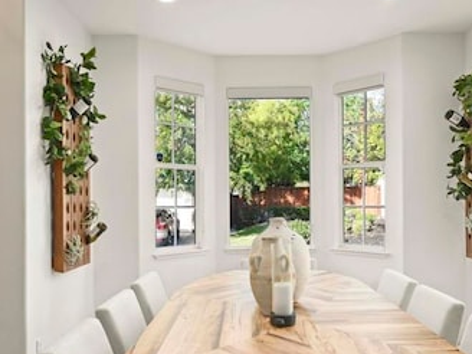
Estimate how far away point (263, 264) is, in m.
2.379
